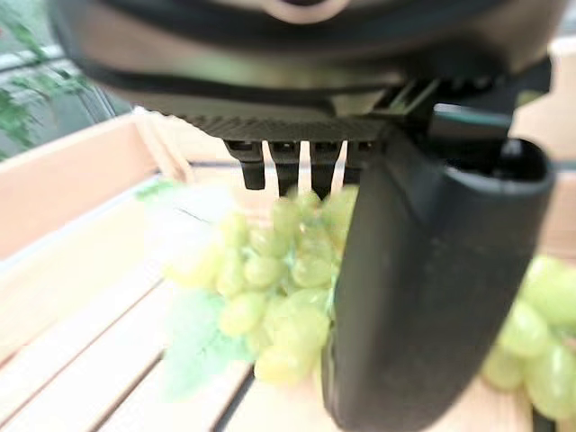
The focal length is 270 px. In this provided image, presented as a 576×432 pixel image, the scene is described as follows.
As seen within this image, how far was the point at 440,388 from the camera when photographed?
67mm

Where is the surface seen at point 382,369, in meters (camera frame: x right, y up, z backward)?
(0.020, -0.036, -0.068)

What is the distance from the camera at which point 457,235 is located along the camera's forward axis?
1.89 inches

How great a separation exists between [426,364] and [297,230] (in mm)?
78

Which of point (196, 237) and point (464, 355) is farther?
point (196, 237)

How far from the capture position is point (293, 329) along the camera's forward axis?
0.108 m

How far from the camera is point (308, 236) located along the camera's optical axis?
0.127 m

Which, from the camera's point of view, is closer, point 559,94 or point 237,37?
point 237,37

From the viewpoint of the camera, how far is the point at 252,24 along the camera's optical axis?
1.75 inches

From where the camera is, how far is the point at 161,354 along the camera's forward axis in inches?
7.10

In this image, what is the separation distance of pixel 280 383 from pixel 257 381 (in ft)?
0.139

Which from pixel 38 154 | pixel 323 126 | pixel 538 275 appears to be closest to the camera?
pixel 323 126

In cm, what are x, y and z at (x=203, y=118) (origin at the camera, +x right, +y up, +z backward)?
(-2.5, 2.7, -6.9)

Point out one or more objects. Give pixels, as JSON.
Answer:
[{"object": "grapes", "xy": [280, 298]}]

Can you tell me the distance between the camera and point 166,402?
0.496 ft

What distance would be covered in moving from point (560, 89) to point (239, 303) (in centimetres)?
19.3

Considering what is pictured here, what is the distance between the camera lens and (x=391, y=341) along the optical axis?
0.063 m

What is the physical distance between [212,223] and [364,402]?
9.6 centimetres
